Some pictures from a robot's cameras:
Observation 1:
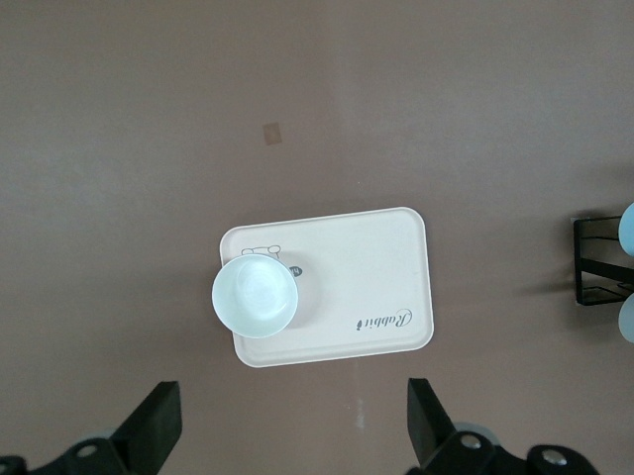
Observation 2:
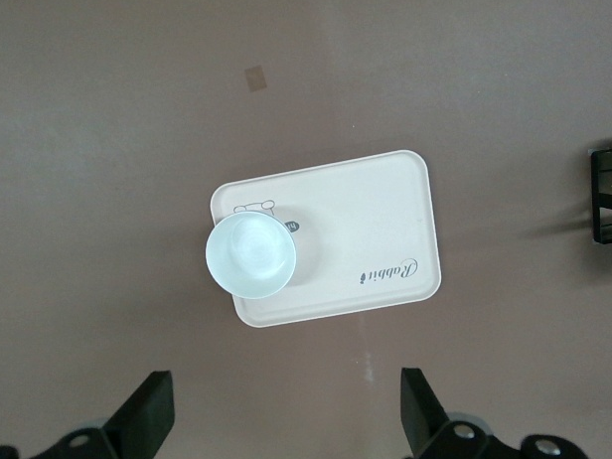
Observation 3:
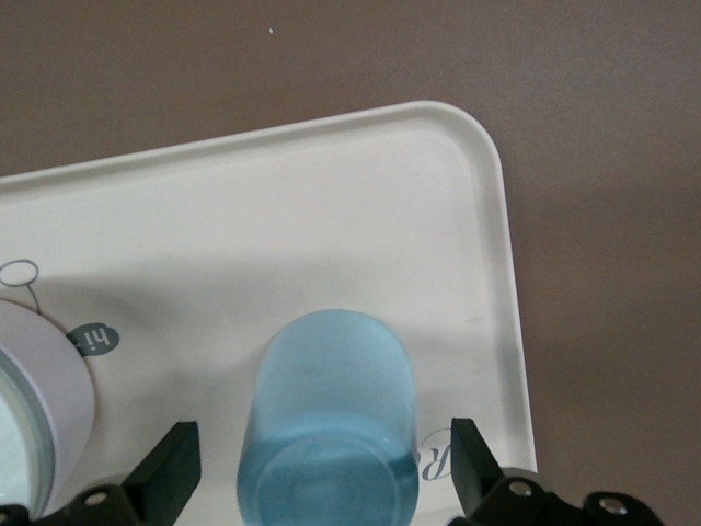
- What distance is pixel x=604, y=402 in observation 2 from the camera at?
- 23.3 inches
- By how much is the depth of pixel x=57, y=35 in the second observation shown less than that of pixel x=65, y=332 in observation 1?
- 3.4 inches
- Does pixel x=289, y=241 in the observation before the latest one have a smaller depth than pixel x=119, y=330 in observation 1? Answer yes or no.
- yes
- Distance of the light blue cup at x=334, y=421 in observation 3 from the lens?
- 4.8 inches
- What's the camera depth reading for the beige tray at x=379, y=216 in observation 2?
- 21.4 inches
